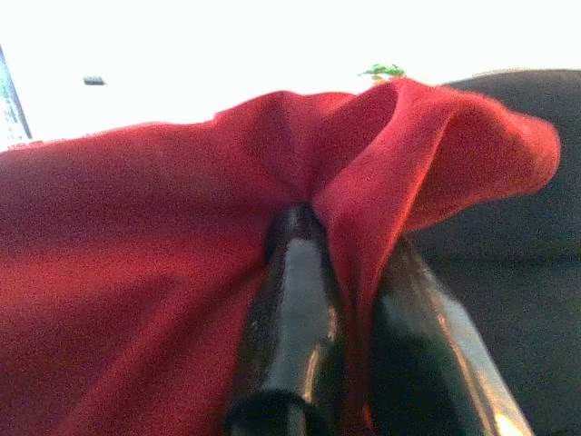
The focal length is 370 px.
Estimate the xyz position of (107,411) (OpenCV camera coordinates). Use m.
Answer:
(-0.033, 0.035, 0.065)

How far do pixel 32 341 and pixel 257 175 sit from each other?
59mm

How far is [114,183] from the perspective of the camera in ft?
0.282

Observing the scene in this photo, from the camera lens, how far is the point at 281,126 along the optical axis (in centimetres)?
8.9

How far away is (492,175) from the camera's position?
0.238ft

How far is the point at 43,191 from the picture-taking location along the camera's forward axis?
8.4 centimetres

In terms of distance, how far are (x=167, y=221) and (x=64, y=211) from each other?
0.077 ft

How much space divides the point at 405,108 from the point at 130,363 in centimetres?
7.1

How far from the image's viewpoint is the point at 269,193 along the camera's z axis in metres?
0.093

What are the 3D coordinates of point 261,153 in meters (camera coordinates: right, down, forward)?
(-0.007, -0.015, 0.091)

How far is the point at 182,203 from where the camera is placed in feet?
0.295

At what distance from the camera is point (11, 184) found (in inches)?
3.26

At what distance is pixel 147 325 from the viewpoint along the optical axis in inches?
3.08

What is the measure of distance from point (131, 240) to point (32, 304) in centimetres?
2.4

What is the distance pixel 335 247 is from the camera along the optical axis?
6.3 cm

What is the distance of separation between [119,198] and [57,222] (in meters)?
0.015

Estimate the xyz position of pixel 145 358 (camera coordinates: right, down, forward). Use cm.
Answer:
(-2.8, 2.8, 7.2)

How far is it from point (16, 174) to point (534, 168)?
0.110 m
